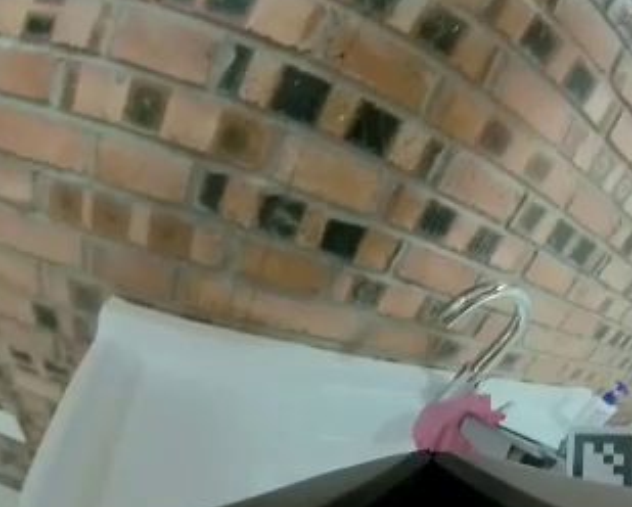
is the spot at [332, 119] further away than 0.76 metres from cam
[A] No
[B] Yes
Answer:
A
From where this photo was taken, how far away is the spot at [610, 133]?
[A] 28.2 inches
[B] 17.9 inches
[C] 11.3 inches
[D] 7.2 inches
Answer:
C
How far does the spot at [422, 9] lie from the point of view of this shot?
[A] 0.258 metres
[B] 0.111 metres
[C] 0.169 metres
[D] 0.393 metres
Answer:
A
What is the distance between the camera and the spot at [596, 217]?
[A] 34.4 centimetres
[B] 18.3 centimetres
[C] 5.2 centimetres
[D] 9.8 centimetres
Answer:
A
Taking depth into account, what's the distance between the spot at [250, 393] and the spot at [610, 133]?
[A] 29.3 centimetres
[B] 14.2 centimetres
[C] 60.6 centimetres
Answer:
C
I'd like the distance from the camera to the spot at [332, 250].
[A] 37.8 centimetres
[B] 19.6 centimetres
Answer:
A
